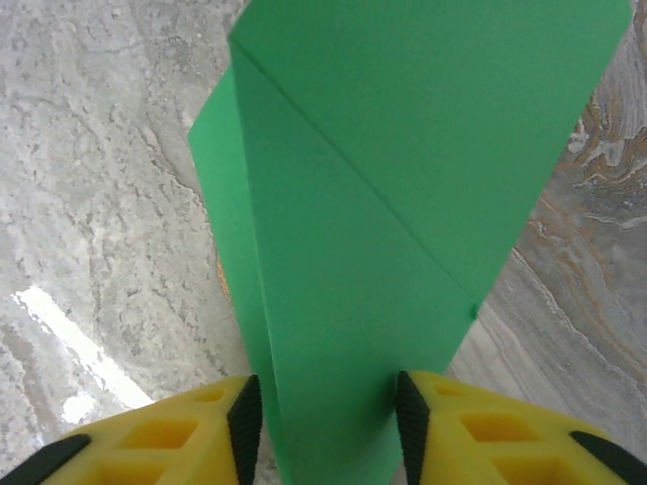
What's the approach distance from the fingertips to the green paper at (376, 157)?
0.3in.
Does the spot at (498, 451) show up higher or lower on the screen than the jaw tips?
Lower.
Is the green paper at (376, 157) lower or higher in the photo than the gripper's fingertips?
Higher.
